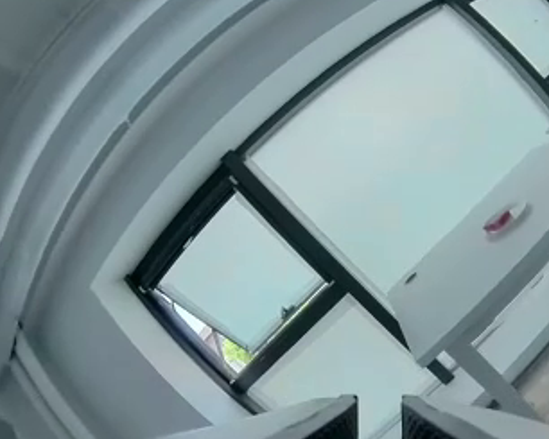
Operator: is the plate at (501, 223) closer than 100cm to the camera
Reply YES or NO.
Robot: YES
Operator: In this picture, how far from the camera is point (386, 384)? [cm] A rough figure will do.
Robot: About 122cm.
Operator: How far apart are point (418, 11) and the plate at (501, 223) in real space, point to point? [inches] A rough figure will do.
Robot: Just about 60in.
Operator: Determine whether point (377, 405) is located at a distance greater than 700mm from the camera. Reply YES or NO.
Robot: YES
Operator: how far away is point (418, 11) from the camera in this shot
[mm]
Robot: About 1299mm.
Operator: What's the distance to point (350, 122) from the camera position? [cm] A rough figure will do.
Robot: Roughly 141cm from the viewpoint.
